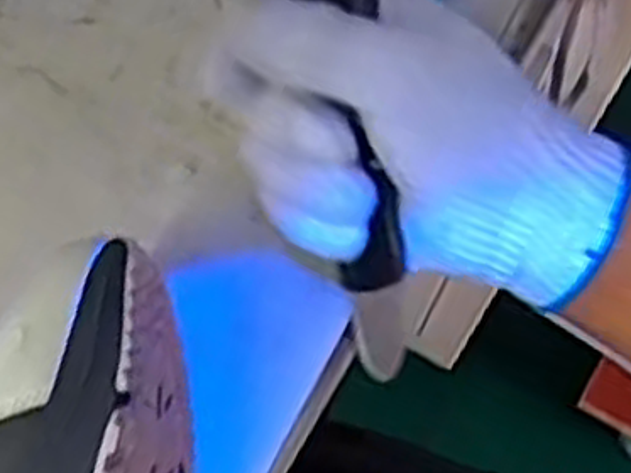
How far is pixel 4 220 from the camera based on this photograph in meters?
0.434

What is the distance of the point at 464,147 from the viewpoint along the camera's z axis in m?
0.385

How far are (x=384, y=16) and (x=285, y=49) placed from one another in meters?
0.047

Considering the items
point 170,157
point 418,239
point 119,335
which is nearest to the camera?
point 119,335

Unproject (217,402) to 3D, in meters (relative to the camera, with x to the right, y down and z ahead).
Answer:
(-0.036, 0.060, 0.416)

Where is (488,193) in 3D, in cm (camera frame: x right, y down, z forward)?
(5.8, -1.5, 39.2)

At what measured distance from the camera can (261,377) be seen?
0.423 m

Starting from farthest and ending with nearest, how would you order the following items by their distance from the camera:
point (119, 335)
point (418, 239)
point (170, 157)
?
point (170, 157), point (418, 239), point (119, 335)

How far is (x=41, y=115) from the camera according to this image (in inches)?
17.93

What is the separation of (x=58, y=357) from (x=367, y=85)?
135mm

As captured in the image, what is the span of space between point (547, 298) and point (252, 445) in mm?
117

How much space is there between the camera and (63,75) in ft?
1.529

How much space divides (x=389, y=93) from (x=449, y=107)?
21mm

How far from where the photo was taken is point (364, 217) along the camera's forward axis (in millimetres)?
391

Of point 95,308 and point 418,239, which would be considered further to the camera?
point 418,239

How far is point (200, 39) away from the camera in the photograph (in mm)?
481

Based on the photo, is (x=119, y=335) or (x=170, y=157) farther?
(x=170, y=157)

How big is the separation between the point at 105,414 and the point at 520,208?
162 mm

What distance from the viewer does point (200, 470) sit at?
1.324 ft

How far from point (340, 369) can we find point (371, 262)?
0.045 metres

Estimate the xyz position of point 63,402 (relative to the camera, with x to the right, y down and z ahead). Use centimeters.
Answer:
(-6.9, 4.6, 31.4)

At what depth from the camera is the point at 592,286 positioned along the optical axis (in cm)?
40.9
